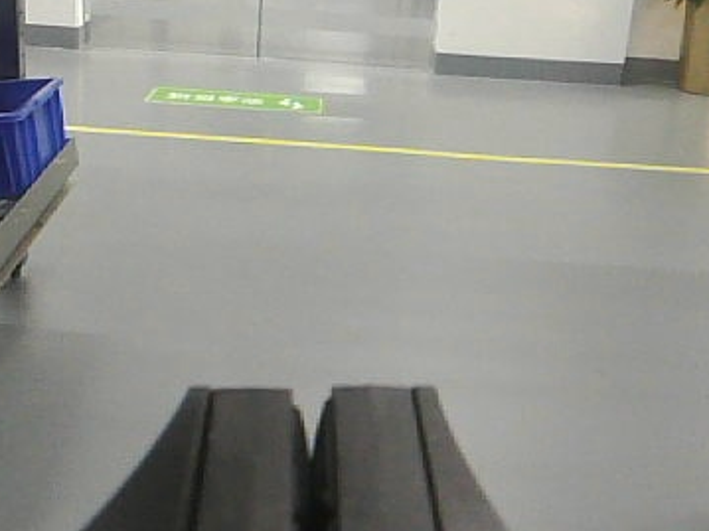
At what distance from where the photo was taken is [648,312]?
241.5 centimetres

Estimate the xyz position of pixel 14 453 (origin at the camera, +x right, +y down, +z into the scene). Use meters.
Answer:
(-0.588, 0.325, 1.680)

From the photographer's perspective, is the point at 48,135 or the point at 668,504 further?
the point at 48,135

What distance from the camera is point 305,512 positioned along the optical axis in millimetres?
97

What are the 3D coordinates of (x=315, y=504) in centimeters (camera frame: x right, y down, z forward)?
(-0.4, 2.4, 9.8)

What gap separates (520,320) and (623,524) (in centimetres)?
72.3

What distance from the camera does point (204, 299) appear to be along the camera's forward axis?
228.5 centimetres

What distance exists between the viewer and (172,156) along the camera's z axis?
327.3 centimetres

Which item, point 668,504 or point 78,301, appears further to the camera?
point 78,301

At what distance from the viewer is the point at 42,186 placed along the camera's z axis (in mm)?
1905

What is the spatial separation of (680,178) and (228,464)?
3583 millimetres

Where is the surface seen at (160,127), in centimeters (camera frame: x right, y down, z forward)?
(-73.4, -52.5, 360.1)

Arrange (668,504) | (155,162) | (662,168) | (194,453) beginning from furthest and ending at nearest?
1. (662,168)
2. (155,162)
3. (668,504)
4. (194,453)

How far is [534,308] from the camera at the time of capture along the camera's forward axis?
2387 mm

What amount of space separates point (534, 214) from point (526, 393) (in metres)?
1.099

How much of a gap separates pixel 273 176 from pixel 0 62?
119.7cm

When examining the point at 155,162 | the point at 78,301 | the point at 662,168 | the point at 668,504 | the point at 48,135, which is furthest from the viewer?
the point at 662,168

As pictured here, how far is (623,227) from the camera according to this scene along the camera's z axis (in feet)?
9.691

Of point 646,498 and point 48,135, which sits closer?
point 646,498

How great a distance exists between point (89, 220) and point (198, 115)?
123.0 centimetres

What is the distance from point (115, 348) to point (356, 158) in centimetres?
158.1

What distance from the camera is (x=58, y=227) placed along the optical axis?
8.574ft

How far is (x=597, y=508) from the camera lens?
1.690 meters
